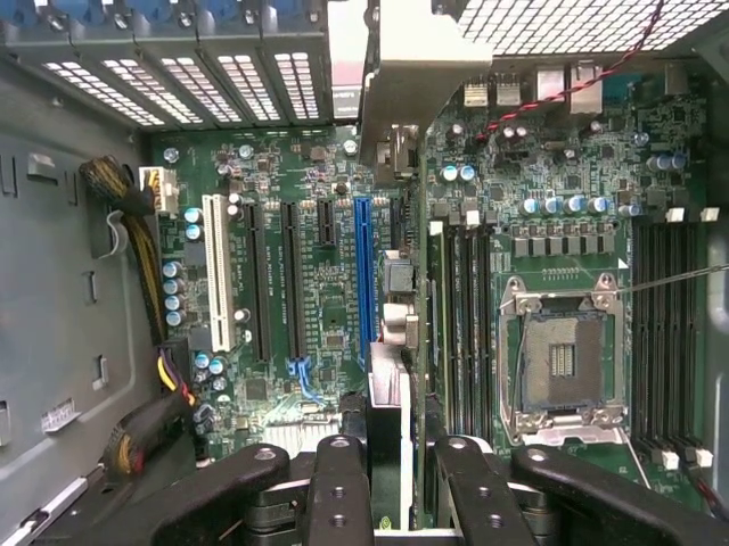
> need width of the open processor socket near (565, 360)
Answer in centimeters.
Around 7.7 cm, I'd say.
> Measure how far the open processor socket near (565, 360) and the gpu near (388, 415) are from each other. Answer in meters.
roughly 0.187 m
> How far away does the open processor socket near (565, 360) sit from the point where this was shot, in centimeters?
I'd say 26.8 cm.
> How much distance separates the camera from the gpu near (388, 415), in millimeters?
Close to 121 mm.
